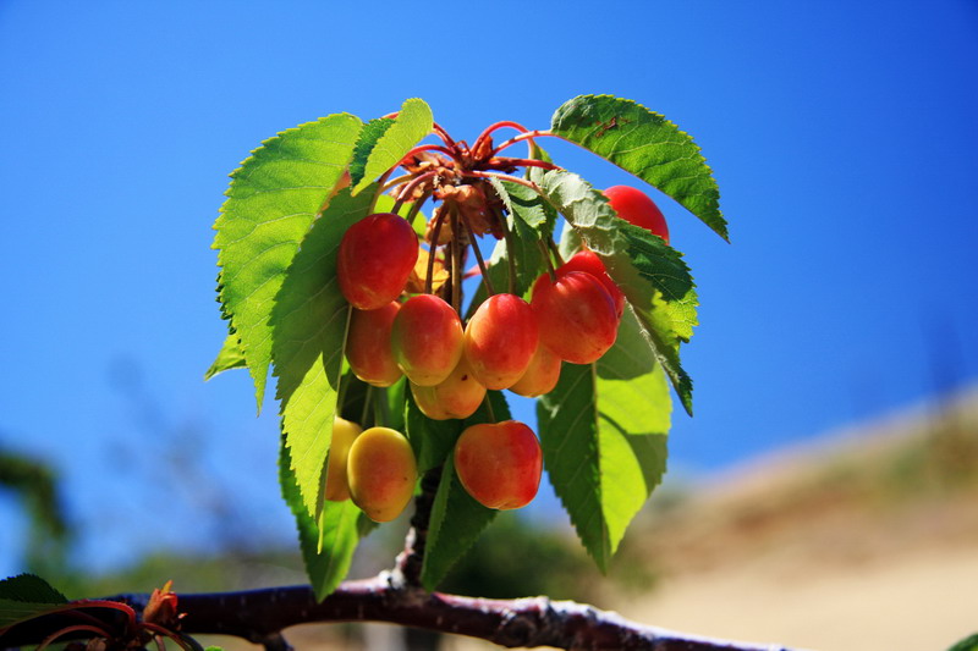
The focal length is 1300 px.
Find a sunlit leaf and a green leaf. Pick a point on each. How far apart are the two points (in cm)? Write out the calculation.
Sunlit leaf: at (274, 224), depth ≈ 28.7 cm
Green leaf: at (313, 341), depth ≈ 28.4 cm
Offset in the image plane ≈ 2.7 cm
Depth offset = 28.7 − 28.4 = 0.3 cm
Distance = √(offset in the image plane² + depth offset²) = √(2.7² + 0.3²) = 2.7 cm
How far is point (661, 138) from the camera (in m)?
0.301
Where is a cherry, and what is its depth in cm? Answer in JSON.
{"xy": [575, 316], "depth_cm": 28.0}
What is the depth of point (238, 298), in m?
0.281
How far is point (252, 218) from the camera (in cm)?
28.4
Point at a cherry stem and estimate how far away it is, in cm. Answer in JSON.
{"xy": [456, 268], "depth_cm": 31.0}
